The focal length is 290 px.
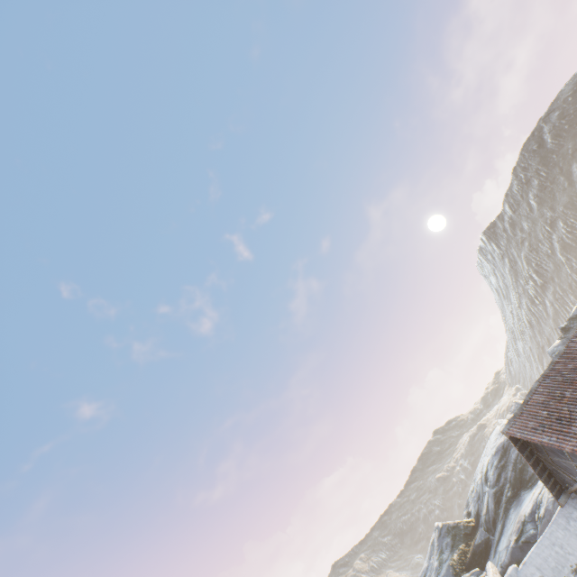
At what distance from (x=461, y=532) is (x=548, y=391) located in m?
21.6

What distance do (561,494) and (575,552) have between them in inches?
82.8

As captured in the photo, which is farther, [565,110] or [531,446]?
[565,110]

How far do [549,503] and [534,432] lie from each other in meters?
7.95

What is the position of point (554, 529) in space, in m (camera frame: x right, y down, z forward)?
(12.19, 11.03, 13.20)

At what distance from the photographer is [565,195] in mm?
78062

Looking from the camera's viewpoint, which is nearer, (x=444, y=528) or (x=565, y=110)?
(x=444, y=528)

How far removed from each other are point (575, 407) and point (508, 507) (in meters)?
17.9

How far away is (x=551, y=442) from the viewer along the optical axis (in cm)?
1159

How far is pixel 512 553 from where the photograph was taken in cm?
1922

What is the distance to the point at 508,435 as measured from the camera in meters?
13.2

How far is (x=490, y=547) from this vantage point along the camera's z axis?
2327 centimetres

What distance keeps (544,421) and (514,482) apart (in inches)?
683

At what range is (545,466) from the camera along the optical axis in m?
13.5

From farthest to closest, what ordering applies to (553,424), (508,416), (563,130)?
1. (563,130)
2. (508,416)
3. (553,424)

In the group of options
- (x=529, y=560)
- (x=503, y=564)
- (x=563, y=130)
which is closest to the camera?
(x=529, y=560)

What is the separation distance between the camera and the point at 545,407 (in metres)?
13.0

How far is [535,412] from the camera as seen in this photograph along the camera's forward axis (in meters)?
13.2

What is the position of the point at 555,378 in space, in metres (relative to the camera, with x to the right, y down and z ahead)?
(12.96, 4.35, 13.99)

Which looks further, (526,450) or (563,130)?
(563,130)

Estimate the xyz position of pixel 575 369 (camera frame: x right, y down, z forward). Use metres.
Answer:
(13.66, 3.84, 13.73)

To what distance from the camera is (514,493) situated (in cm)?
2372

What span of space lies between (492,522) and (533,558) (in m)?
14.9
